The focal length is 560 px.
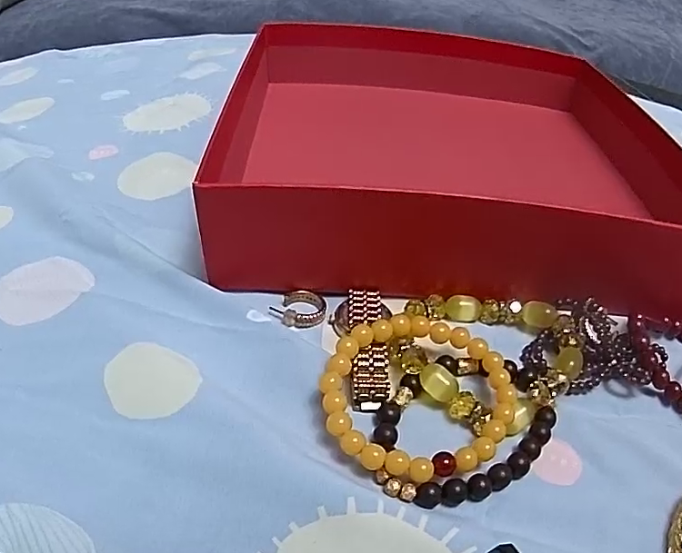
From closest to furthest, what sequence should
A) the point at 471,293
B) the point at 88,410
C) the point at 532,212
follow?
the point at 88,410 → the point at 532,212 → the point at 471,293

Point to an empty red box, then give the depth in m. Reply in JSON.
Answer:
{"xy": [463, 235], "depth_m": 0.200}

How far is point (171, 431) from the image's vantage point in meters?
0.163

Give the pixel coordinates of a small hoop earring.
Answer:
(303, 309)

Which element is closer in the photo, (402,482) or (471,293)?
(402,482)

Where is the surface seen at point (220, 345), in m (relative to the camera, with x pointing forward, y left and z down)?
(0.193, 0.042, 0.024)

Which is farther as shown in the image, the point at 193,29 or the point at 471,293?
the point at 193,29

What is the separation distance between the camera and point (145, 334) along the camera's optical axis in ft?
0.642

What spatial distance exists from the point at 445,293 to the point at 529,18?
92.5cm

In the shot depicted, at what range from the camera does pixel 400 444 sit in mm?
169

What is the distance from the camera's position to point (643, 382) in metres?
0.190

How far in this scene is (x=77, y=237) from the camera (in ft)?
0.797

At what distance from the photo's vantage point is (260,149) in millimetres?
312

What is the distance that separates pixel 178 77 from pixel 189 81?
0.019 m

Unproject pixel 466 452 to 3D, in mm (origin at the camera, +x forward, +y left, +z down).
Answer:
(157, -38, 50)

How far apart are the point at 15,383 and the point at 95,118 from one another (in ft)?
0.807

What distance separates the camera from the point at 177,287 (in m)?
0.216

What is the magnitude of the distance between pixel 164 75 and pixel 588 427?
1.308 feet

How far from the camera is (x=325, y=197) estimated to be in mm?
192
